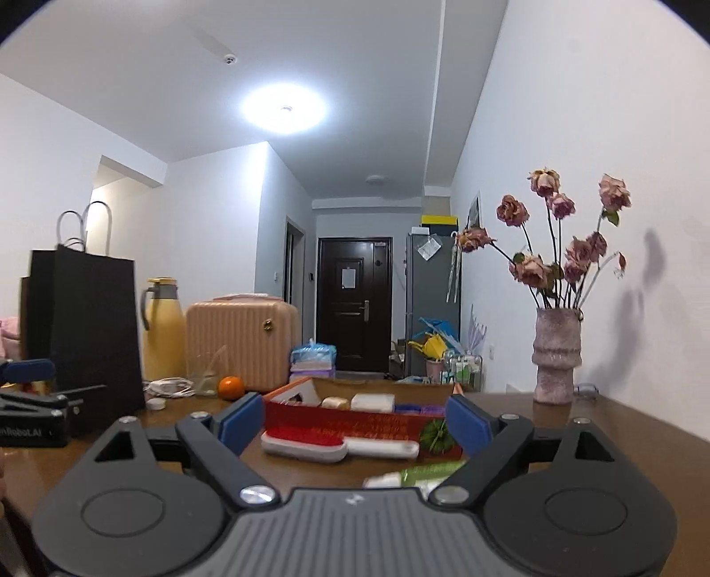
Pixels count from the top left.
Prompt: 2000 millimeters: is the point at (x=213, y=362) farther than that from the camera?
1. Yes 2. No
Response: 2

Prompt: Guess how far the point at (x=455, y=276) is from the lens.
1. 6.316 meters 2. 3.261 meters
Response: 2

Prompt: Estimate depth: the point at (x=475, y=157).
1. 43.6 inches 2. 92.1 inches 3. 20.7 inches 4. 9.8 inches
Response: 2

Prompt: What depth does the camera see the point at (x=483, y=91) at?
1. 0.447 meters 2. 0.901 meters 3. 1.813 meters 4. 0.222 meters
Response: 3

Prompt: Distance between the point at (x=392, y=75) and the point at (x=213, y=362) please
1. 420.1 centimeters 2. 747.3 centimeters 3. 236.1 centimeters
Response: 3

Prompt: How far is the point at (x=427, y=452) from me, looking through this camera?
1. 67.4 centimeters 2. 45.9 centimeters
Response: 2

